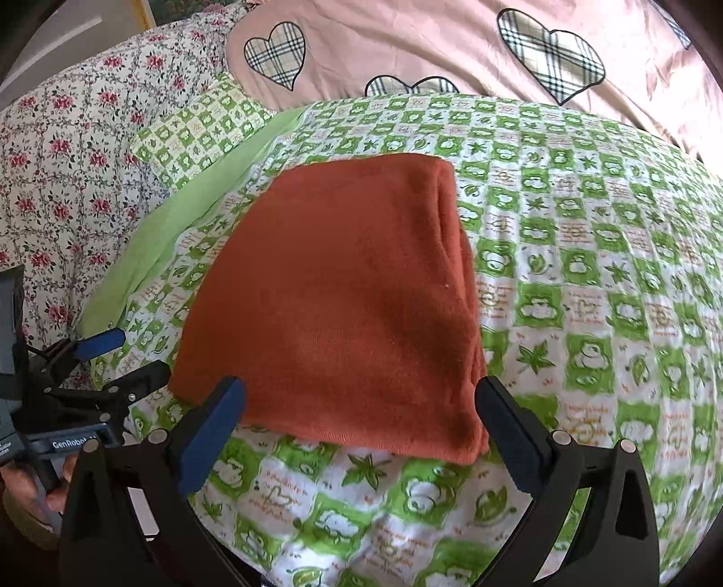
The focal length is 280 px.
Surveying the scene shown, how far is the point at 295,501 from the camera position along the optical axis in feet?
0.438

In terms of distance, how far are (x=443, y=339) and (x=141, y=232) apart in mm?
587

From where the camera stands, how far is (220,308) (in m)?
0.211

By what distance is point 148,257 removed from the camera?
357mm

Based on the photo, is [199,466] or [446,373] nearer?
[199,466]

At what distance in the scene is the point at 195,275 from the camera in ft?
1.001

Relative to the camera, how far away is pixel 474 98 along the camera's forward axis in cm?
37.7

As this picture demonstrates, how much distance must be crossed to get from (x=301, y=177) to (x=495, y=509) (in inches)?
14.12

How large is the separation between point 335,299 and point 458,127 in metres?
0.344

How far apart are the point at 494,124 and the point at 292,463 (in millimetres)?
483

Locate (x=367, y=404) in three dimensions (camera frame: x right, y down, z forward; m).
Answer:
(0.003, 0.060, 0.142)

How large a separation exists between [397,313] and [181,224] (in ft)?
1.391

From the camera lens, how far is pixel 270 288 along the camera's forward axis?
0.212m

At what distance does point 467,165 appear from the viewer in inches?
12.16

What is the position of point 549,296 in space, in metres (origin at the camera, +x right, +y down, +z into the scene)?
(0.144, 0.002, 0.180)

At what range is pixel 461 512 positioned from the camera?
10.9 centimetres

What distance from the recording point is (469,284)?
0.185m

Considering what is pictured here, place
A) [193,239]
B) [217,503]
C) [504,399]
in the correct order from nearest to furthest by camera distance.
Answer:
1. [504,399]
2. [217,503]
3. [193,239]

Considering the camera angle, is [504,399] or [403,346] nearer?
[504,399]

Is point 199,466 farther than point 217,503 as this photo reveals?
No

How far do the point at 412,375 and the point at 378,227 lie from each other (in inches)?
4.74

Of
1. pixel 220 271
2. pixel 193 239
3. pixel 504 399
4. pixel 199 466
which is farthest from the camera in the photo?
pixel 193 239

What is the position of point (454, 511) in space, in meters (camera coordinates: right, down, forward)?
(0.051, 0.119, 0.111)
